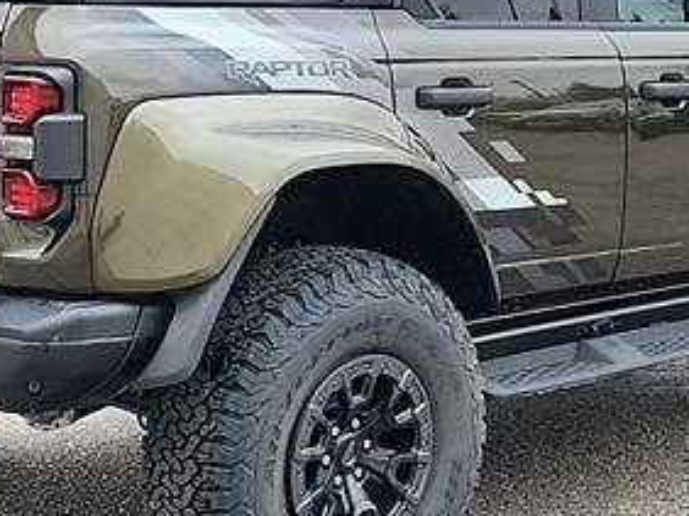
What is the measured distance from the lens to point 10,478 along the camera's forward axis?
5.02 meters

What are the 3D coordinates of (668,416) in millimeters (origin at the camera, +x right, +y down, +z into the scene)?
(1130, 553, 5843)

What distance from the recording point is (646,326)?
494 cm

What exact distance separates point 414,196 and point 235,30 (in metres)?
0.70

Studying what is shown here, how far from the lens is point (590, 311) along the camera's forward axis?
476cm

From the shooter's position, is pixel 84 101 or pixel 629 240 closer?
pixel 84 101

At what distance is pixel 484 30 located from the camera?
4284 millimetres

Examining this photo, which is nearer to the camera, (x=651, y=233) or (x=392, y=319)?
(x=392, y=319)

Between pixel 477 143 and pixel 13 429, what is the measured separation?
7.04 feet

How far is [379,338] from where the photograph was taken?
386cm

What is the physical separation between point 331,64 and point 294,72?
124 mm

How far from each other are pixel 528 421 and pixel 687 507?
0.96 m

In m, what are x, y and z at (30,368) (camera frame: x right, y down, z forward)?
(-0.64, 0.22, 3.40)

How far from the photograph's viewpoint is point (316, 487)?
382cm

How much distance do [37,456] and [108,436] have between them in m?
0.28

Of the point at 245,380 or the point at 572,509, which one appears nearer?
the point at 245,380

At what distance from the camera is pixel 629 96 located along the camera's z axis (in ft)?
15.0

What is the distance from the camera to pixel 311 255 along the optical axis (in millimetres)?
3925

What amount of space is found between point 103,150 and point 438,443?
1161 millimetres

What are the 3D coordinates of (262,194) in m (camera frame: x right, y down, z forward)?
(-0.18, -0.14, 3.56)

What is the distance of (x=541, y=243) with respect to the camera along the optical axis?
174 inches
